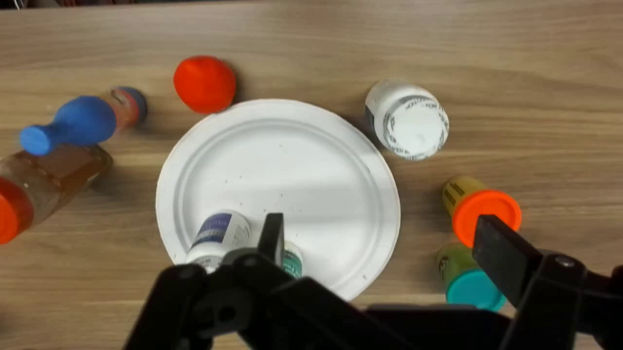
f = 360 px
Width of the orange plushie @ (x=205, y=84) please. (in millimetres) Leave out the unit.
46
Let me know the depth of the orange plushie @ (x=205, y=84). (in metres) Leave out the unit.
0.258
